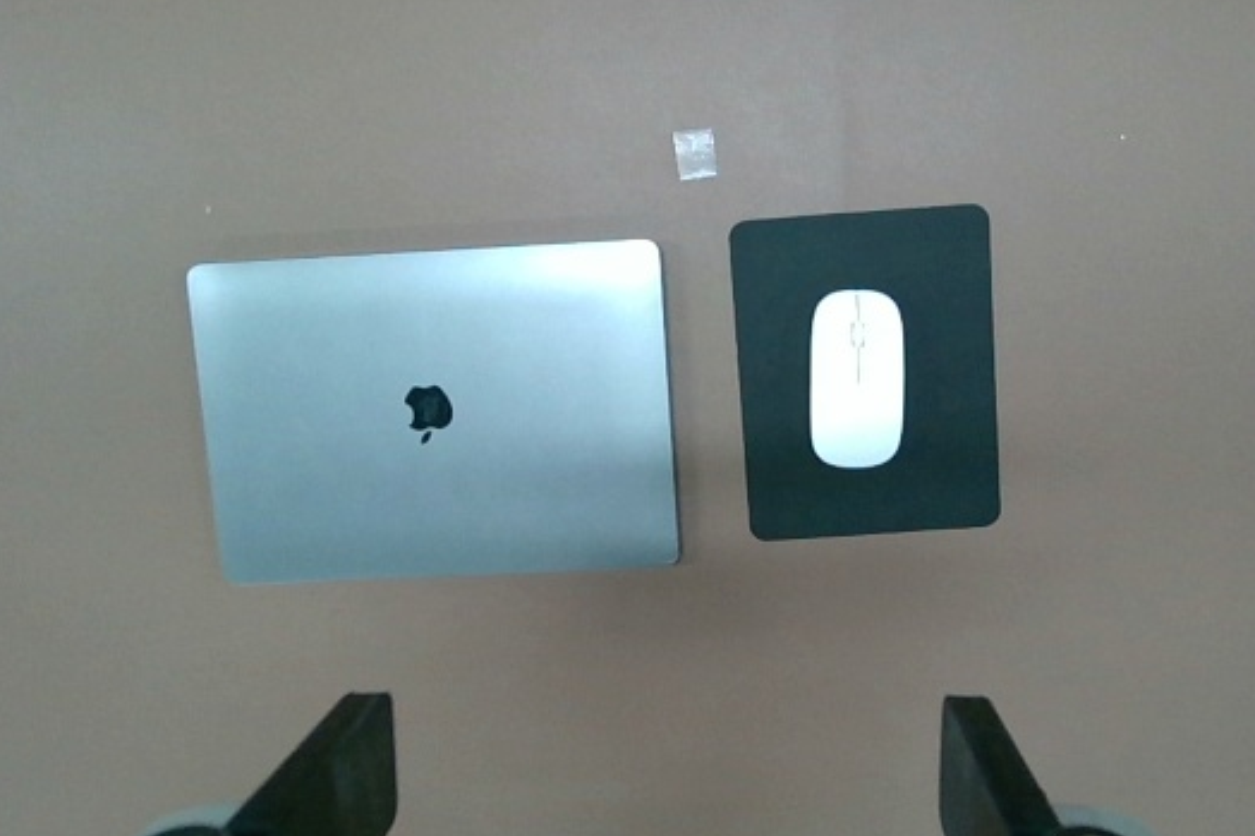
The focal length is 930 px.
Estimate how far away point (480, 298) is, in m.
0.59
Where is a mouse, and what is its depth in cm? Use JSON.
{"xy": [856, 322], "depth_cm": 59.0}
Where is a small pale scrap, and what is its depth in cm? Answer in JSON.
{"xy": [690, 142], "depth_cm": 57.9}
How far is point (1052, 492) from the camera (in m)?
0.60
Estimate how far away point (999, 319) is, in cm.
58.8
